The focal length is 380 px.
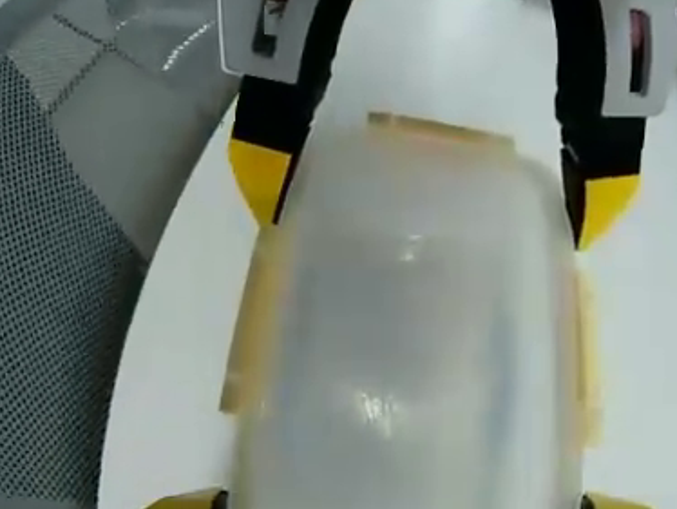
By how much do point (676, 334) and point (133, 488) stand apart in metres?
0.338

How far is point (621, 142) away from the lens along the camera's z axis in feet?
0.280

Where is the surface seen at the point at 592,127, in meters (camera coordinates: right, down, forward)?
(0.067, -0.039, 0.086)

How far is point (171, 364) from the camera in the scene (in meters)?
0.180

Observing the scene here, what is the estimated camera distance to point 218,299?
0.196 metres

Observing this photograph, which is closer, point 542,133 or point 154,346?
point 154,346

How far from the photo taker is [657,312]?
183mm

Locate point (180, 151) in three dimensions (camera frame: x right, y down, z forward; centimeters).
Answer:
(-12.2, -8.3, 27.2)

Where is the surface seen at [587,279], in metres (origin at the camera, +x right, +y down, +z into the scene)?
(0.147, 0.010, 0.194)

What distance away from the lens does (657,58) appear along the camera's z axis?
0.064 meters

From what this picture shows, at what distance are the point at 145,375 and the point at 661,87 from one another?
0.242 meters

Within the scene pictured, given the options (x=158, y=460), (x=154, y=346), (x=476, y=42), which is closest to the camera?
(x=158, y=460)

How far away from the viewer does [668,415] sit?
150mm

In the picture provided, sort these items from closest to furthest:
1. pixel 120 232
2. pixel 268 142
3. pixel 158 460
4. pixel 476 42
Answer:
pixel 268 142
pixel 158 460
pixel 120 232
pixel 476 42

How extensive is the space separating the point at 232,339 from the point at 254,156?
102 mm

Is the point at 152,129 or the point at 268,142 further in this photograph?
the point at 152,129

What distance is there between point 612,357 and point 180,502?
0.719 ft

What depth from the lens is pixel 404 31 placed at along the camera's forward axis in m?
0.323

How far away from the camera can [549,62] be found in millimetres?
312

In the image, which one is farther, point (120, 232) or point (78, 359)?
point (120, 232)

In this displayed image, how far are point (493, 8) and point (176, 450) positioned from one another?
519mm

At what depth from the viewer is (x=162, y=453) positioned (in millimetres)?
158

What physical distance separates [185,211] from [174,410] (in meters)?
0.118
